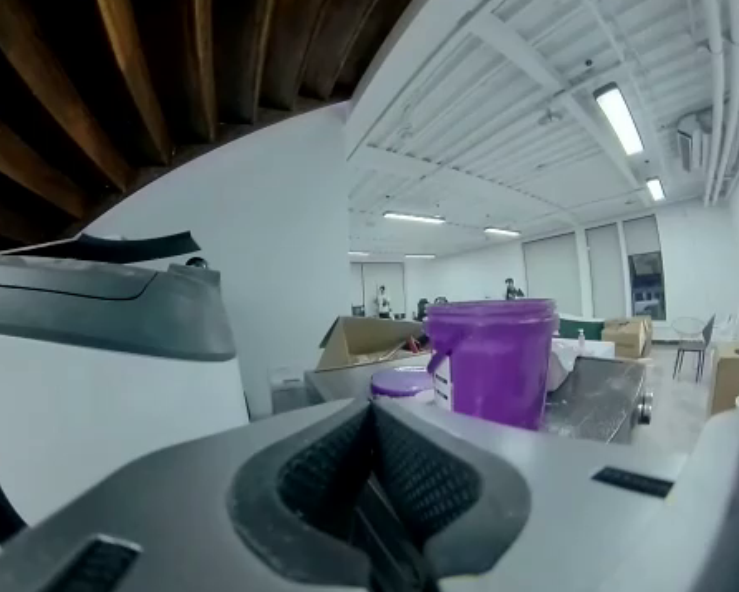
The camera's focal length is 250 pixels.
1. how far point (425, 111) from point (146, 228)
Measure in m.
2.240 m
2. Tell me the distance from the viewpoint to point (552, 360). Measure in m.
0.364 m
3. So which is further, point (231, 350) or the purple bucket? Write 'null' for anything that's not in the picture.
point (231, 350)
